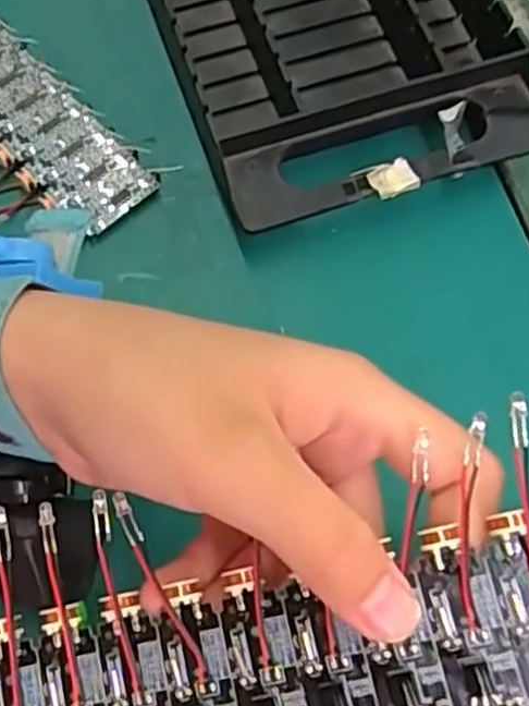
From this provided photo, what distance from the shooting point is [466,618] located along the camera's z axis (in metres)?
0.181

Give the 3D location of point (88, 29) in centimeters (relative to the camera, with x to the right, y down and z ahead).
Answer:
(-8.4, -15.4, 35.4)

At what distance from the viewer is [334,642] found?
185 millimetres

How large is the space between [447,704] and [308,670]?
3.1 centimetres

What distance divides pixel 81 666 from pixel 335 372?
0.310 ft

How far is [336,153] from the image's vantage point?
1.108 feet

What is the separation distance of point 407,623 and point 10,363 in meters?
0.108

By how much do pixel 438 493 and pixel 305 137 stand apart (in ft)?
0.566

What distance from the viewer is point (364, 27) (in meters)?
0.349

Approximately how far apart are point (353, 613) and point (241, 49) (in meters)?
0.262

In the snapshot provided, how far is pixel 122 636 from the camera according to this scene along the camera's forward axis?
0.630 ft

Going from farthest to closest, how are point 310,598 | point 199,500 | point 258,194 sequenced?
point 258,194 > point 310,598 > point 199,500

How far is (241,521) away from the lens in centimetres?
16.5

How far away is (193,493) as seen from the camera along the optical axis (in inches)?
6.45

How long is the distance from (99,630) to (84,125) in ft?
0.704

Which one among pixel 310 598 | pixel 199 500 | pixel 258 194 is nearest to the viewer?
pixel 199 500

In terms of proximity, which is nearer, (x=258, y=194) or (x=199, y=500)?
(x=199, y=500)

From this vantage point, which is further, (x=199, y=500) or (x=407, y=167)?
(x=407, y=167)

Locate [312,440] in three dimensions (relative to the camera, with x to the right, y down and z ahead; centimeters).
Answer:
(1.1, 2.0, 18.7)

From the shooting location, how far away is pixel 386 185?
0.306 m

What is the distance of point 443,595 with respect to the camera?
0.183 m

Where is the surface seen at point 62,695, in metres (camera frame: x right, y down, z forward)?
(-0.050, 0.083, 0.192)
